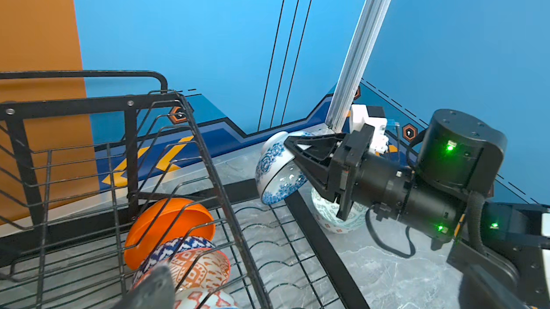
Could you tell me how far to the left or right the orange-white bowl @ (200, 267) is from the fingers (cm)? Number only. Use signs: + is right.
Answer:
-13.6
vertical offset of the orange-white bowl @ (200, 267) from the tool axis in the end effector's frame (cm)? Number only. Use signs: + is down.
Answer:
21.7
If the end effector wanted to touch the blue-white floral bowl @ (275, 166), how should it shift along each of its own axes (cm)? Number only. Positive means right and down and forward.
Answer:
-5.1, 13.1, 24.1
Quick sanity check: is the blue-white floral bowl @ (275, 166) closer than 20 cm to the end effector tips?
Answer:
No.
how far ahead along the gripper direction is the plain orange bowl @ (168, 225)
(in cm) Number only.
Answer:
23.0
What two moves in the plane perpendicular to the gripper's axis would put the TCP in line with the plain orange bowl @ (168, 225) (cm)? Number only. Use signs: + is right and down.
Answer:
-19.6, 21.1
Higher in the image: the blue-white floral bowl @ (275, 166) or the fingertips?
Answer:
The blue-white floral bowl @ (275, 166).
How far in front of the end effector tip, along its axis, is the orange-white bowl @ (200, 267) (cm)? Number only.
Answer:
17.5
